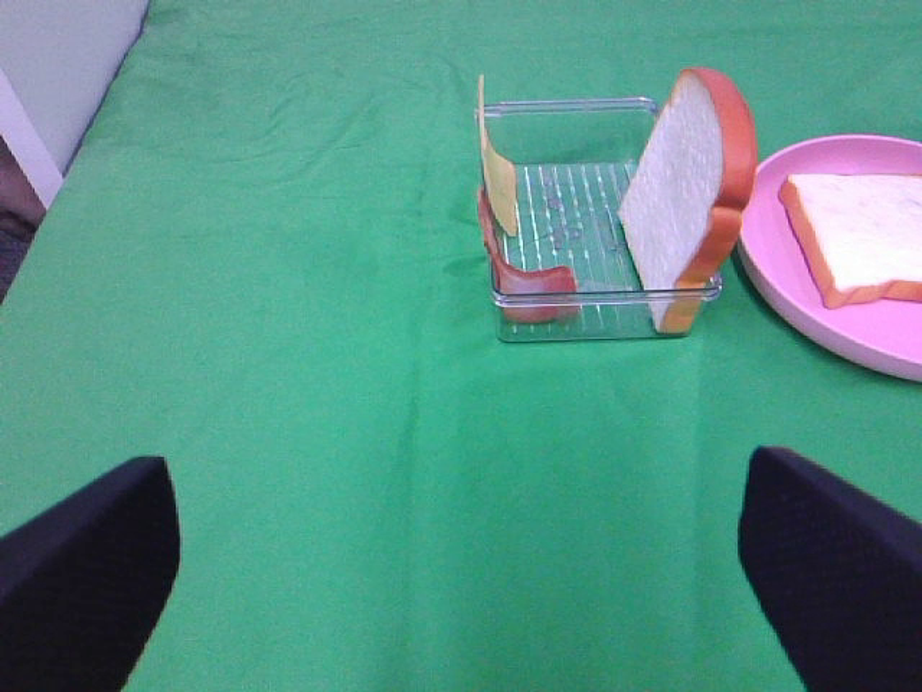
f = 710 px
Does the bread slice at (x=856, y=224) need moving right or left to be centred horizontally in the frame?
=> Left
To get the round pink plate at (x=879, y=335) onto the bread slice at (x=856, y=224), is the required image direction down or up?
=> Up
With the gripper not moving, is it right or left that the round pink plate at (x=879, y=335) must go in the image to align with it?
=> Left
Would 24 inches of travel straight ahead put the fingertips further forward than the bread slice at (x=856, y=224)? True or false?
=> True
